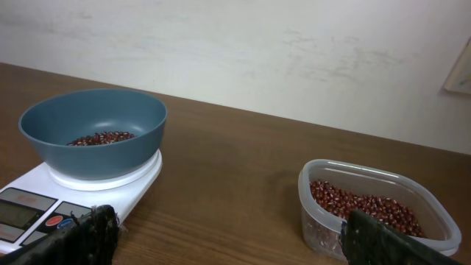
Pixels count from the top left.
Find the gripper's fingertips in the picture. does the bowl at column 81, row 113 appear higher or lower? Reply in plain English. In the picture, the bowl at column 81, row 113 appears higher than the gripper's fingertips.
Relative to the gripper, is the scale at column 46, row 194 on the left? Yep
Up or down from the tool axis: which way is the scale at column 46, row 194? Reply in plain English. For pointing at the scale at column 46, row 194, the required vertical shift in gripper coordinates is down.
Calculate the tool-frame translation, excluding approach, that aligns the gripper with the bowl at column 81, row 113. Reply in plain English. The alignment correction needed for the bowl at column 81, row 113 in the tool frame is 23.6 cm to the left and 5.5 cm down.
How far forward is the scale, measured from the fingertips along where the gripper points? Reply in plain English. For the fingertips to be even with the scale, the arm must advance 15.5 cm.
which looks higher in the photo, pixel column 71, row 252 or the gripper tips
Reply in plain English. The gripper tips are higher in the photo.
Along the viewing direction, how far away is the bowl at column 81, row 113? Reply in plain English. Relative to the camera, the bowl at column 81, row 113 sits at a depth of 36.5 cm.
